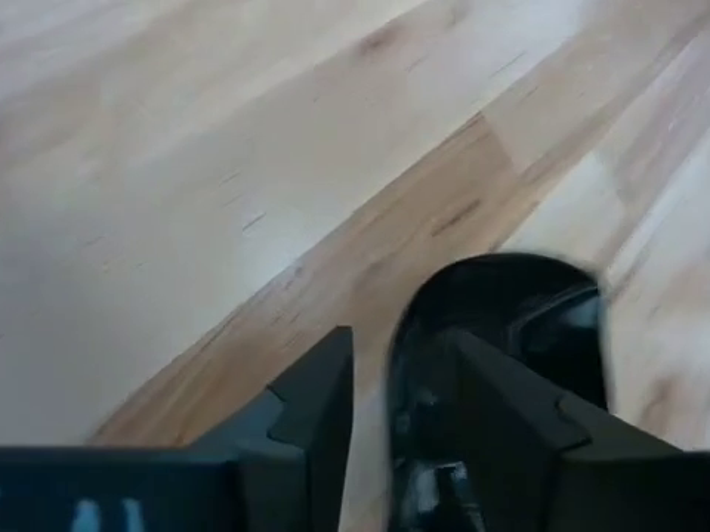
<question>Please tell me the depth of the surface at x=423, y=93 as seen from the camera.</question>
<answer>17.0 cm</answer>
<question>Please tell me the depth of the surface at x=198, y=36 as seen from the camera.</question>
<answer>13.5 cm</answer>
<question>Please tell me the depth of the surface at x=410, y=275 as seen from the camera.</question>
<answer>15.7 cm</answer>
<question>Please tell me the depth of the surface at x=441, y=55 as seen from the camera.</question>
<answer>17.6 cm</answer>
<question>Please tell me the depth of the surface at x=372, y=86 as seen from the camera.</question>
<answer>16.0 cm</answer>
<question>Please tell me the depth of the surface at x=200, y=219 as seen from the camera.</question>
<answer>12.9 cm</answer>
